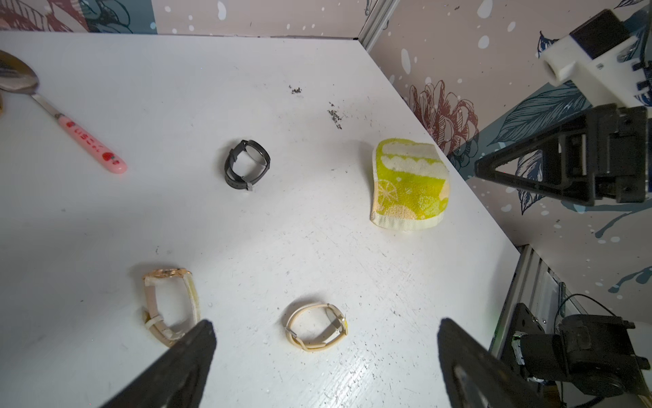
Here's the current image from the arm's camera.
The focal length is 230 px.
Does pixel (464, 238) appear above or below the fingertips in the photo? In the photo, pixel (464, 238) is above the fingertips.
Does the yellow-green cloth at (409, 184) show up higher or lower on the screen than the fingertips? In the photo, the yellow-green cloth at (409, 184) appears higher than the fingertips.
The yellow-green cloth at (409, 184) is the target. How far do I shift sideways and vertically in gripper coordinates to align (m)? You'd move 0.141 m right and 0.062 m down.
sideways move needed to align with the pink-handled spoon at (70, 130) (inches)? Roughly 10.8 in left.
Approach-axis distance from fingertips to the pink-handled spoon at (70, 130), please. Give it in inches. Approx. 7.5 in.
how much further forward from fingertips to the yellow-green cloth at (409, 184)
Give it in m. About 0.286 m, forward only.
